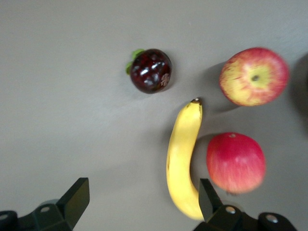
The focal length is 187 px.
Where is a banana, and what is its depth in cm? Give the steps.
Pixel: (183, 159)
Endpoints: (183, 107), (184, 214)
Apparent size = √((184 − 183)² + (214 − 107)²) = 107 px
True size ≈ 16.6 cm
Depth = focal length × true size / apparent size = 187 × 16.6 / 107 = 29.0 cm
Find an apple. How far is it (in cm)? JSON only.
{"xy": [254, 76], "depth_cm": 21.4}
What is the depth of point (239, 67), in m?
0.216
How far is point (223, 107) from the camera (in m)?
0.284
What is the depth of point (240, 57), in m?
0.217
